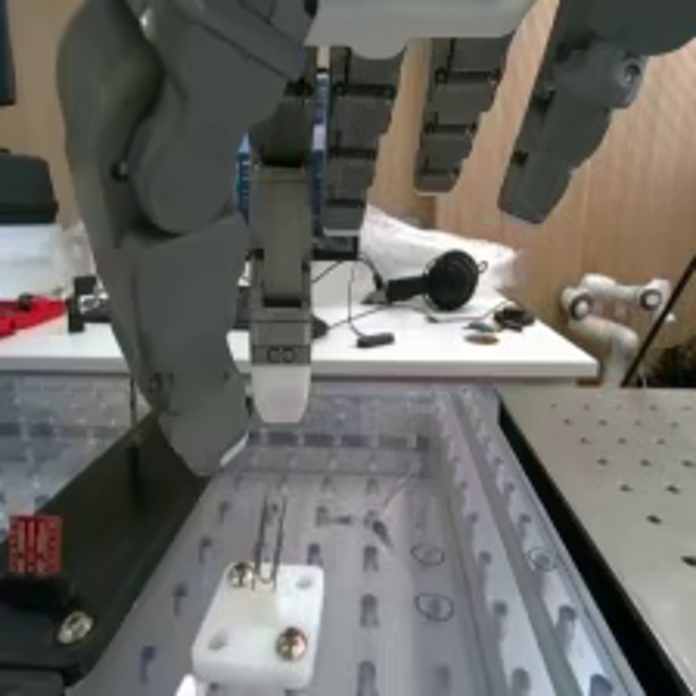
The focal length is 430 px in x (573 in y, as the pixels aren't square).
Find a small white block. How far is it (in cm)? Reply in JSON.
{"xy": [268, 629], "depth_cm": 14.5}
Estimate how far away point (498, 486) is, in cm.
23.1
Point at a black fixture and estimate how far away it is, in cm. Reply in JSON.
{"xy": [132, 504], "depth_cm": 20.4}
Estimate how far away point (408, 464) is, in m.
0.253
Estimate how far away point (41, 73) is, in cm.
243.8
